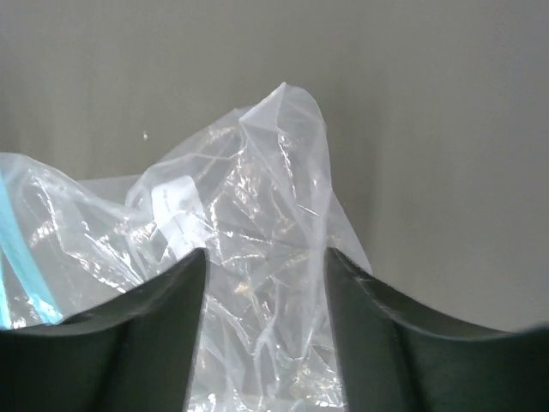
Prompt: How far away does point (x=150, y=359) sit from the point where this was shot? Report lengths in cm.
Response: Roughly 7.8 cm

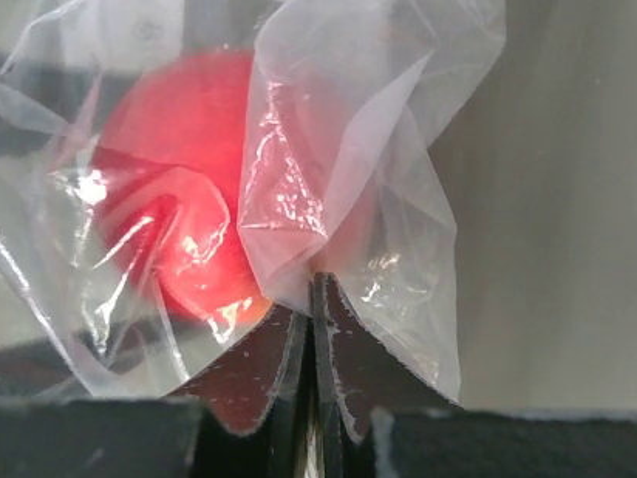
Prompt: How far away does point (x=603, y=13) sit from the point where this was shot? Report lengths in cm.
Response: Roughly 15.5 cm

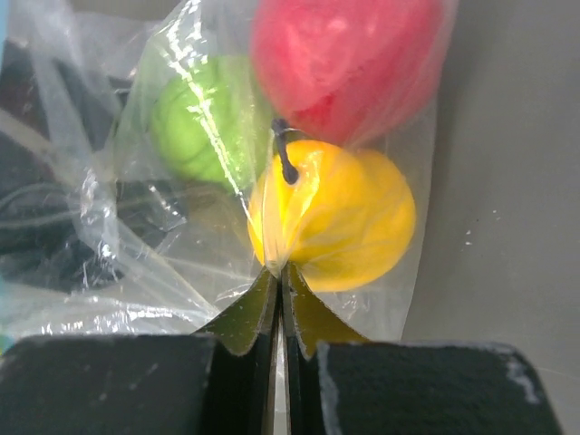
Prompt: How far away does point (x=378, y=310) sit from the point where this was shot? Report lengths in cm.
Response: Roughly 18.9 cm

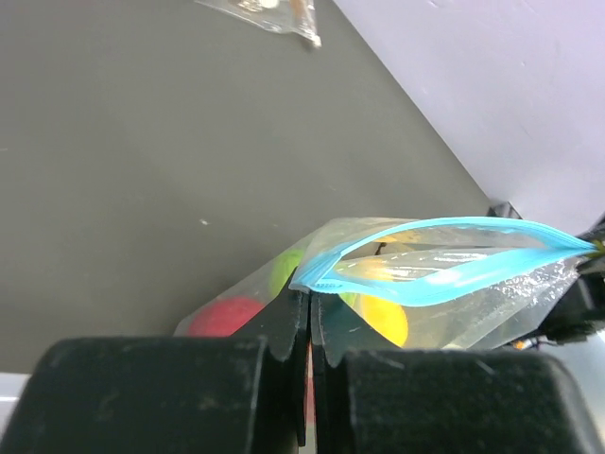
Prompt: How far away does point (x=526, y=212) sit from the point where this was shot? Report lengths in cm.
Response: Roughly 74.6 cm

